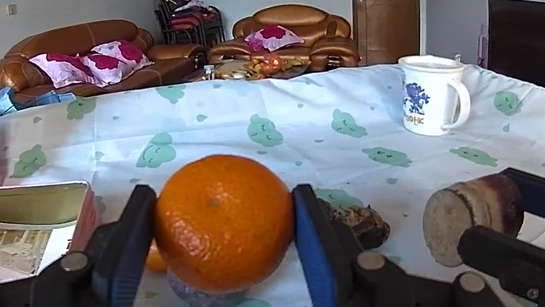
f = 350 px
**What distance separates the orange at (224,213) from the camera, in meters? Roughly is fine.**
Estimated at 0.10 m.

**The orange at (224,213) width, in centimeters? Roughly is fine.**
Roughly 4 cm.

